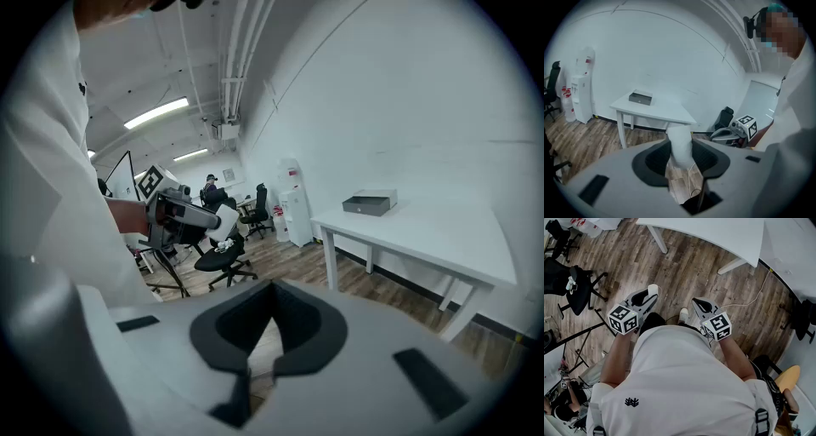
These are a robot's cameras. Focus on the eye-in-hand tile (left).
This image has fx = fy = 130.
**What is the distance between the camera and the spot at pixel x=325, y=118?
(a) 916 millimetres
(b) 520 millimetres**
(a)

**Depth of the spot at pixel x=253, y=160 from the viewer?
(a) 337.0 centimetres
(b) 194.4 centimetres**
(a)

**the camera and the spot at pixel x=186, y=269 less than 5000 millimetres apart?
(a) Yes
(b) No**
(a)

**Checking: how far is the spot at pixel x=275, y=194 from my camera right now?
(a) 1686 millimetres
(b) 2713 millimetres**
(b)

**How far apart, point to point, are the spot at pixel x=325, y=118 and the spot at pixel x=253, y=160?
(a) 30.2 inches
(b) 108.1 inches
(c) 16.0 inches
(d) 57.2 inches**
(b)

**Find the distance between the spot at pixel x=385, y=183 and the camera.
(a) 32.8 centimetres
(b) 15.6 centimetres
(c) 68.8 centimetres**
(c)

